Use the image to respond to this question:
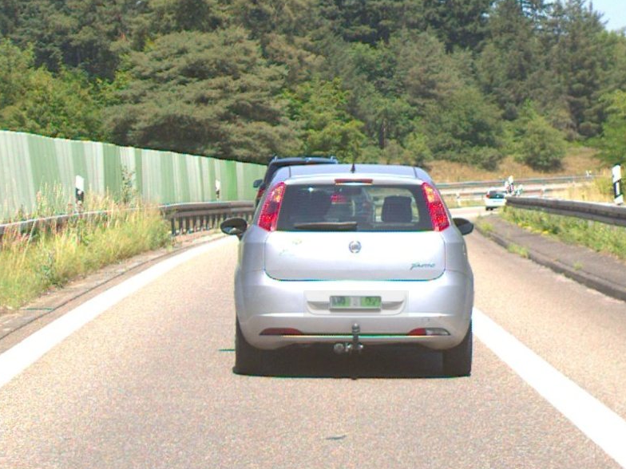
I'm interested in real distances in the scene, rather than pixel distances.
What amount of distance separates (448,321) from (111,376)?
2.67 metres

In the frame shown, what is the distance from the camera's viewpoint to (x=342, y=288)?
1774cm

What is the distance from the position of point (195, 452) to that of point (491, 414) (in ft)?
9.57

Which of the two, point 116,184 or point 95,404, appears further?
point 116,184

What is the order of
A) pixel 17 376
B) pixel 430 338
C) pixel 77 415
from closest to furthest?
1. pixel 77 415
2. pixel 430 338
3. pixel 17 376

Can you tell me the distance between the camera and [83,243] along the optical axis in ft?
117

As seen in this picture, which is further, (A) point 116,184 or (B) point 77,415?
(A) point 116,184

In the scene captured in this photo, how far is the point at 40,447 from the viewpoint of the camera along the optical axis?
1444 cm

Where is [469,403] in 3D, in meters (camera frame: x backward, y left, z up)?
(-17.22, -0.99, -1.06)

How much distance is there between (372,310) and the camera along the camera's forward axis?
1779 centimetres

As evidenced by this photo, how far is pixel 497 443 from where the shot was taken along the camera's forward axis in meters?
14.9

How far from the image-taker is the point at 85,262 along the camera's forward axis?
3344 centimetres

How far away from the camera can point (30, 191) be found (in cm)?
3571

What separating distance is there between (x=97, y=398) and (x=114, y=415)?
1.16 m

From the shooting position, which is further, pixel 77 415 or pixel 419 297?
pixel 419 297

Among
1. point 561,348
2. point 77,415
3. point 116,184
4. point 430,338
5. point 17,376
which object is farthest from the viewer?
point 116,184

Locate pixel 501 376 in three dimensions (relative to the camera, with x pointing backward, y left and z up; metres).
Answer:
(-18.84, -1.30, -0.96)

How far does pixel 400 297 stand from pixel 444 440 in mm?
2800

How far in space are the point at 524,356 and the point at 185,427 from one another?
6412mm

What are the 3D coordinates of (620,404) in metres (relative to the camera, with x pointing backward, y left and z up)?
(-17.15, -1.92, -1.06)

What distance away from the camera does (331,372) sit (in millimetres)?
19770

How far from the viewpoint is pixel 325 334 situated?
58.0 ft

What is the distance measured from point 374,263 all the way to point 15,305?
30.3ft
